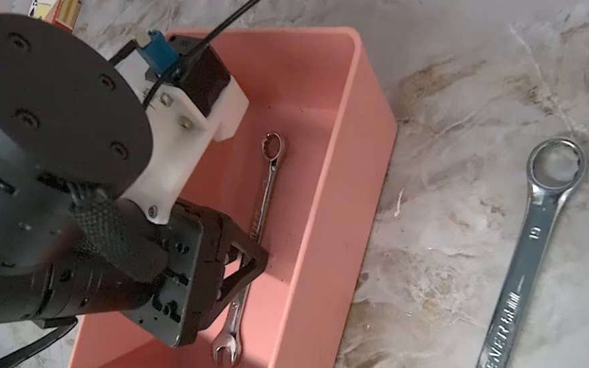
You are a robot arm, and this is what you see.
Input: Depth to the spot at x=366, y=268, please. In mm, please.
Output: about 289 mm
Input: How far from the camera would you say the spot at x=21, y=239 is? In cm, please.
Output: about 15.6 cm
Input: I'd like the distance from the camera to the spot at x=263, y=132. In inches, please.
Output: about 14.3 in
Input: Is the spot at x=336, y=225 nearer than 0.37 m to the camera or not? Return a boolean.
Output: true
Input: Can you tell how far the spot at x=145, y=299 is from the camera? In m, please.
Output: about 0.237 m
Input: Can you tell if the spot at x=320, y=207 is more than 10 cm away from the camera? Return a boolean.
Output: true
